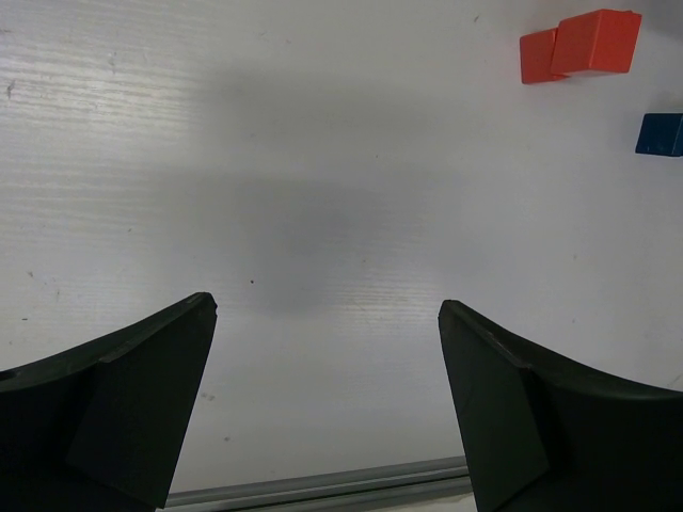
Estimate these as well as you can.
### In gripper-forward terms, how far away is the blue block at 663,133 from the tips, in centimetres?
roughly 18.9 centimetres

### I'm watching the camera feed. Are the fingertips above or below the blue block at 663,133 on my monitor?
below

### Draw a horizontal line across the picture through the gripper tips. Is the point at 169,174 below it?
no

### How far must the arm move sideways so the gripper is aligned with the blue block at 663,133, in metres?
0.244 metres right

